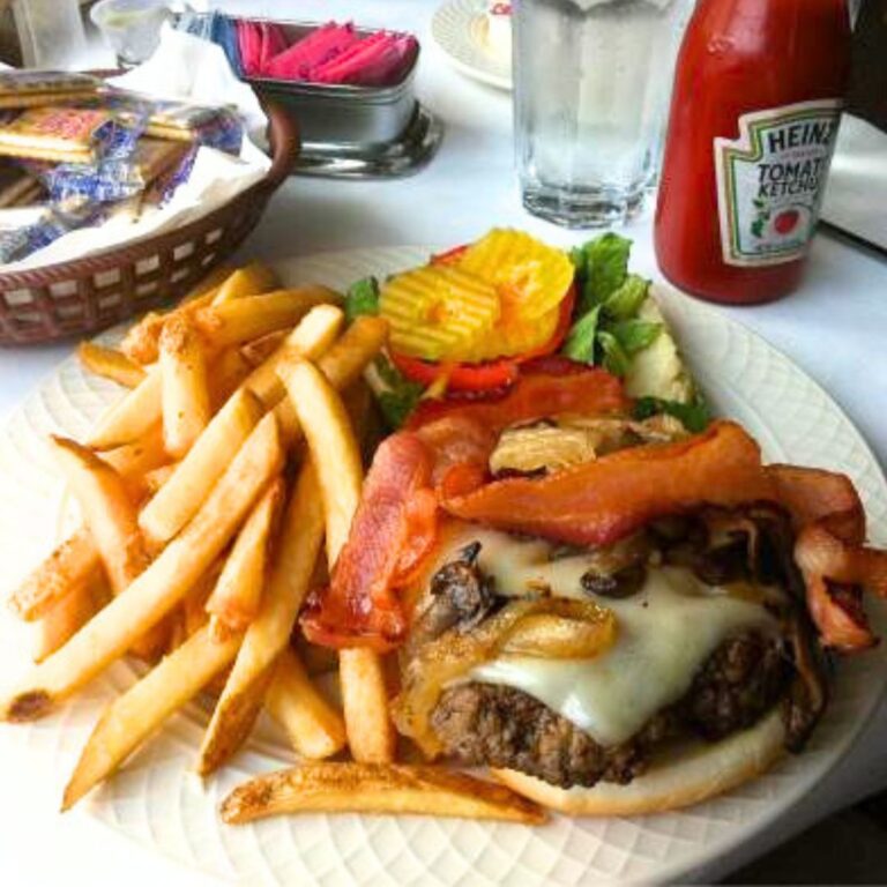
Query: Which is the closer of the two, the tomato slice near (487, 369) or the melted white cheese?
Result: the melted white cheese
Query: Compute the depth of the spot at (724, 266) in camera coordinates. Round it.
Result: 28 inches
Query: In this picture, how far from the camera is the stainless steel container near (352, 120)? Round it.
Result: 33 inches
